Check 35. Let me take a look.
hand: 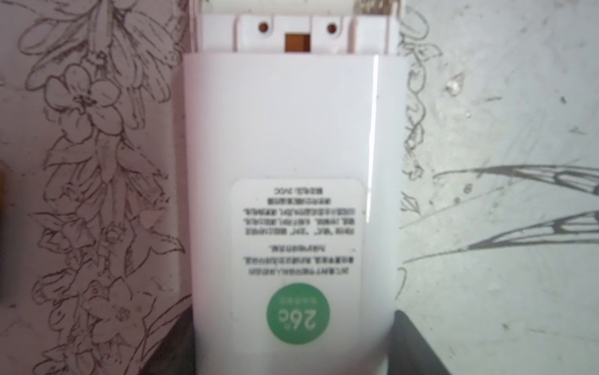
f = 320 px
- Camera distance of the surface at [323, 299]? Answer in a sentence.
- The range from the camera to the surface at [323, 299] is 8.3 centimeters.
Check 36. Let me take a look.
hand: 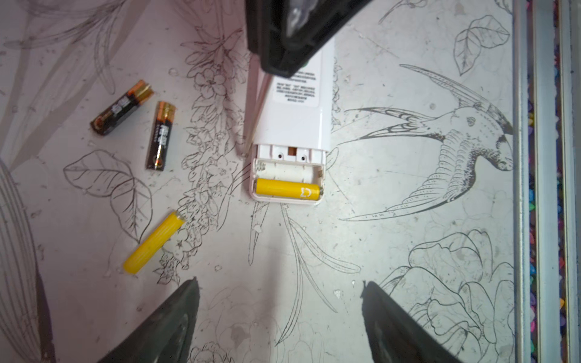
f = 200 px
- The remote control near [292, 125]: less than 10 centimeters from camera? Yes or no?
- No
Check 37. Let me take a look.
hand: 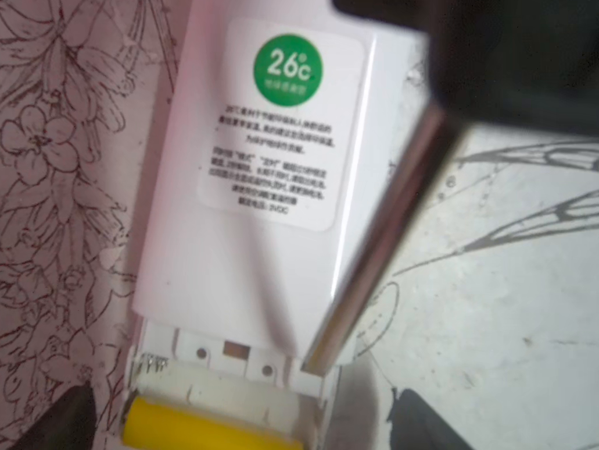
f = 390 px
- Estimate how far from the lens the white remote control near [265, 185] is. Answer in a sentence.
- From the viewpoint of this photo, the white remote control near [265, 185] is 9.2 centimeters away.
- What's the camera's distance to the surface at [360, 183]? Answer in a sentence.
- From the lens, the surface at [360, 183] is about 9.4 centimeters away.
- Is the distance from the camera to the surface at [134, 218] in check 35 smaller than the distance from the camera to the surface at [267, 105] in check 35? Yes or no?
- No
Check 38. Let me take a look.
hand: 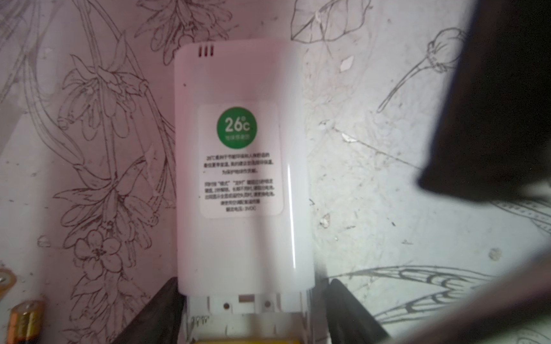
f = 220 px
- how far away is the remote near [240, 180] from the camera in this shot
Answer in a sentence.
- The depth of the remote near [240, 180] is 8.3 centimeters.
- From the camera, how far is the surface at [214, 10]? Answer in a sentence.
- Relative to the camera, the surface at [214, 10] sits at a depth of 10.3 centimeters.
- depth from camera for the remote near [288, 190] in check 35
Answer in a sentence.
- The remote near [288, 190] in check 35 has a depth from the camera of 7.6 centimeters.
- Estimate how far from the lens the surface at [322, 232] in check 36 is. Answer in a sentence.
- By my estimate, the surface at [322, 232] in check 36 is 15.3 centimeters from the camera.
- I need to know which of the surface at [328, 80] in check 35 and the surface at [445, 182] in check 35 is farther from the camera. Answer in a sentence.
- Looking at the surface at [328, 80] in check 35 and the surface at [445, 182] in check 35, the one further back is the surface at [445, 182] in check 35.
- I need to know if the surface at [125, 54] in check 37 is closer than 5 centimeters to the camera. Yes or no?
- No
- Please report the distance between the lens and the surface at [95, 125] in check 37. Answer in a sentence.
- Looking through the camera, the surface at [95, 125] in check 37 is about 10.1 centimeters away.
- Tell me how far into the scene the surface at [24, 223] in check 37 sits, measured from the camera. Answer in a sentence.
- The range from the camera to the surface at [24, 223] in check 37 is 10.1 centimeters.
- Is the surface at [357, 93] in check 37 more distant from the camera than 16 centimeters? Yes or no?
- No
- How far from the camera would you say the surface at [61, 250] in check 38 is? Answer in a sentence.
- From where the picture was taken, the surface at [61, 250] in check 38 is about 9.1 centimeters away.
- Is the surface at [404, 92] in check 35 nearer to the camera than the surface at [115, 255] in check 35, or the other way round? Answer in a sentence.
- Out of the surface at [115, 255] in check 35 and the surface at [404, 92] in check 35, closest to the camera is the surface at [404, 92] in check 35.
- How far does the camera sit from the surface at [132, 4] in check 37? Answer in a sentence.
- Looking through the camera, the surface at [132, 4] in check 37 is about 10.0 centimeters away.
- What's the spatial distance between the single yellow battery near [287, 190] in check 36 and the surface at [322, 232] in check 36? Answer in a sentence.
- The direct distance between the single yellow battery near [287, 190] in check 36 and the surface at [322, 232] in check 36 works out to 4.4 centimeters.
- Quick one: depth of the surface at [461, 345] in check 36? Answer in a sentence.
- The distance between the lens and the surface at [461, 345] in check 36 is 16.2 centimeters.
